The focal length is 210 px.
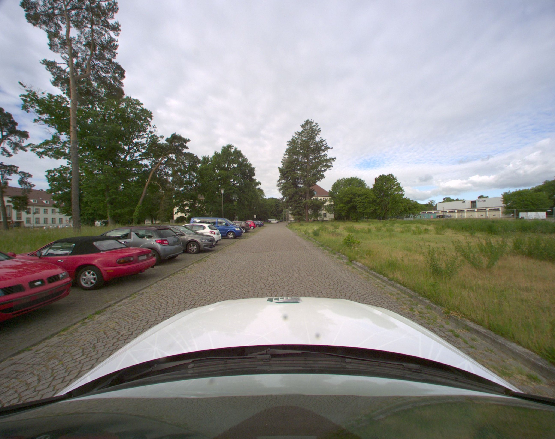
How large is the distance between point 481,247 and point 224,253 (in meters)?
10.3

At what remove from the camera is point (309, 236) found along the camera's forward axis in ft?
59.5

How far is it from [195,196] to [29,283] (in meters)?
50.4

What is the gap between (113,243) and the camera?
606cm

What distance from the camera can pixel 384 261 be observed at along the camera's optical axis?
20.7 ft

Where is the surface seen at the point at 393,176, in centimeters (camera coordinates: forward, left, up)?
(4877, -2634, 973)

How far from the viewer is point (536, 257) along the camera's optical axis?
643 cm

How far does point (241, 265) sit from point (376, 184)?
48.3 m

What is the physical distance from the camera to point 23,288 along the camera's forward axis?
10.8 feet

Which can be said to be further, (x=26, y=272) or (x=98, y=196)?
(x=98, y=196)

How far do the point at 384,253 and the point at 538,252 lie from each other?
4.29 metres

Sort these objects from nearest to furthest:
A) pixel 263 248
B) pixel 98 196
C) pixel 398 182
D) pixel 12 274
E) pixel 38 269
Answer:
pixel 12 274, pixel 38 269, pixel 263 248, pixel 98 196, pixel 398 182

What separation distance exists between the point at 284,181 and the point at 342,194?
62.4 ft

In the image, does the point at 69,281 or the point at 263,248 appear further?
the point at 263,248

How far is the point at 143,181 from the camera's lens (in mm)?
43055

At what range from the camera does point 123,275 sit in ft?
17.1

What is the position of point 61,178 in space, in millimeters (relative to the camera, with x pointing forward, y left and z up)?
(53694, 56804, 10251)

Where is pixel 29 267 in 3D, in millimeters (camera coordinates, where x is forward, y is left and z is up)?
(3667, 4449, -864)

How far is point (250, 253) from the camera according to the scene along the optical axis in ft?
33.1

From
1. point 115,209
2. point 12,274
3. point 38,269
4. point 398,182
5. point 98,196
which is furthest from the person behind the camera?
point 398,182

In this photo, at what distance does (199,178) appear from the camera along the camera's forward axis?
55.8 metres

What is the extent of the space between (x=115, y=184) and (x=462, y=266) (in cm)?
4863

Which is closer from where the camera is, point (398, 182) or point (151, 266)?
point (151, 266)
